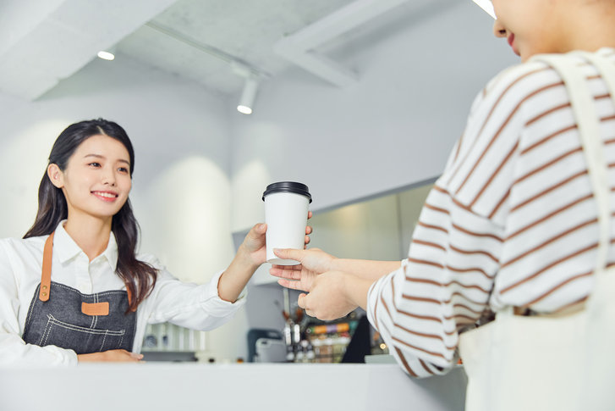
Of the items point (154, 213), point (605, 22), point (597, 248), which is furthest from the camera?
point (154, 213)

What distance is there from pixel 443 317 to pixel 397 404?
170 millimetres

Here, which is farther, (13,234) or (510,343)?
(13,234)

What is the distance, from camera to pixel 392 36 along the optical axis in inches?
135

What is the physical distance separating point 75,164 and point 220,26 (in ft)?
7.46

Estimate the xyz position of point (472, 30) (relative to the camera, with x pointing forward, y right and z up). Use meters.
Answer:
(3.02, 0.89, 0.94)

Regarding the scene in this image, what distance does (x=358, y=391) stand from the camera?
62 cm

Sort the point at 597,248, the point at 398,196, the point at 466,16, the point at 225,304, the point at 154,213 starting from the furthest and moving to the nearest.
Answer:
the point at 398,196 > the point at 154,213 > the point at 466,16 > the point at 225,304 > the point at 597,248

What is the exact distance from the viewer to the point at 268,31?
3.64 metres

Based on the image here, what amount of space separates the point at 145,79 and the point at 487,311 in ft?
12.5

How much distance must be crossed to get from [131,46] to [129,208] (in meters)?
2.47

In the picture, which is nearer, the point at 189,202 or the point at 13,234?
the point at 13,234

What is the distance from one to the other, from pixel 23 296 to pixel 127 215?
41 cm

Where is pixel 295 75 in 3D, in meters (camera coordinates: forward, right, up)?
(4.00, -0.08, 0.92)

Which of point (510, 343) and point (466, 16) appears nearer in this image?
point (510, 343)

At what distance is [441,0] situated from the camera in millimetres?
3184

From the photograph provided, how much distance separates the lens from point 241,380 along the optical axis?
53 cm

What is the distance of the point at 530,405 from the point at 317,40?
289 centimetres

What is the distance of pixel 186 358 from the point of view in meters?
3.69

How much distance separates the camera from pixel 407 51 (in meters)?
3.34

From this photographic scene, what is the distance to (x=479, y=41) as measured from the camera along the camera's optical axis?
297 centimetres

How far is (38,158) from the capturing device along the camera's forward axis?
10.7 feet

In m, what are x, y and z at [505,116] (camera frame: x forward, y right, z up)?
(0.49, 0.17, 0.08)
